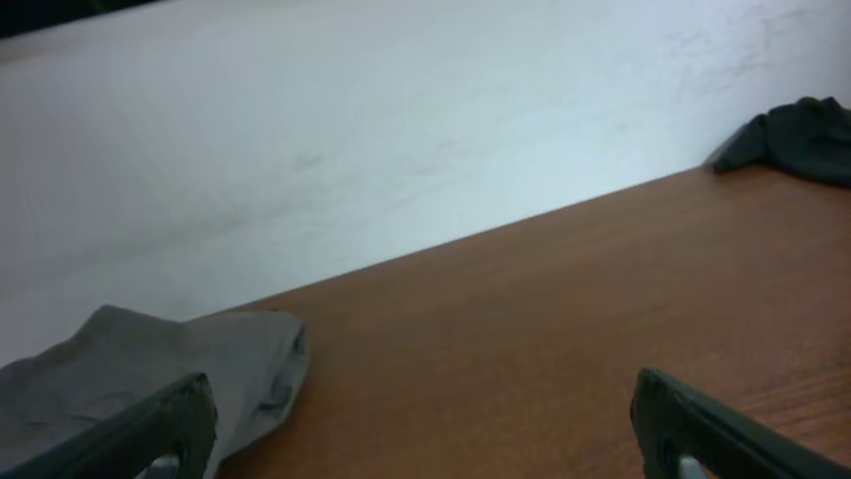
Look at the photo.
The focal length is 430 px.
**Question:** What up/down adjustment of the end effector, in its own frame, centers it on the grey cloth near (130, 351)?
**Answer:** down 21.1 centimetres

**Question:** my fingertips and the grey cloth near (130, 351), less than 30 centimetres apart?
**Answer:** no

